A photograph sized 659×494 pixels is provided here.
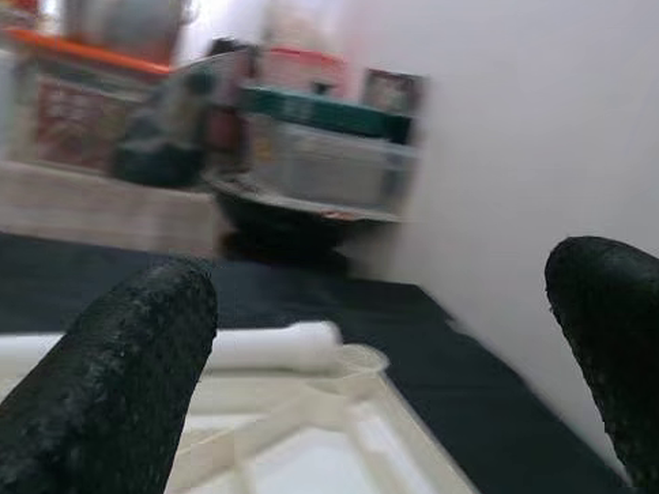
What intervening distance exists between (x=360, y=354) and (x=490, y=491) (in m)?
0.173

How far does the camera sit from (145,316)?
78mm

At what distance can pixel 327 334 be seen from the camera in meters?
0.516

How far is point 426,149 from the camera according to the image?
3.324 feet

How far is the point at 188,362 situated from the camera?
8.9 cm

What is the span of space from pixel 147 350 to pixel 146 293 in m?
0.011

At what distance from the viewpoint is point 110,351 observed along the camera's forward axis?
0.230 ft

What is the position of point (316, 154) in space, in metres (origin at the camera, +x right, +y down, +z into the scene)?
(-0.022, -0.165, 0.982)

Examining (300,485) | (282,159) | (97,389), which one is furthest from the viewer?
(282,159)

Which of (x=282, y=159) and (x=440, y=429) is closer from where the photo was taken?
(x=440, y=429)

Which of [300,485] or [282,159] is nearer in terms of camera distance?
[300,485]

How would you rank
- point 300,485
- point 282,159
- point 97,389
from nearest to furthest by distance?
point 97,389 → point 300,485 → point 282,159

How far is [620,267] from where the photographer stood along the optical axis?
8.3 centimetres

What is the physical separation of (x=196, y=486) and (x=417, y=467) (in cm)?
16.5

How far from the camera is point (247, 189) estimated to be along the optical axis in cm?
101.8

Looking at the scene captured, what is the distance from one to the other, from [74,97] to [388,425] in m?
1.029

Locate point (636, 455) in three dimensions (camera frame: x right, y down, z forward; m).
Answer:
(0.042, 0.029, 0.076)

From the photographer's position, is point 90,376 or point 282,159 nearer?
point 90,376

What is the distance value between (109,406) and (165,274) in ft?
0.099

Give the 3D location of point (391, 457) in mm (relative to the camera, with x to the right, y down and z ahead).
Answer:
(49, 165, 436)

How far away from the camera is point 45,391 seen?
64mm

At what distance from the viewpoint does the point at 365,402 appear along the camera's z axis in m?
0.501

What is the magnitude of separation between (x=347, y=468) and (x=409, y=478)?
46 millimetres
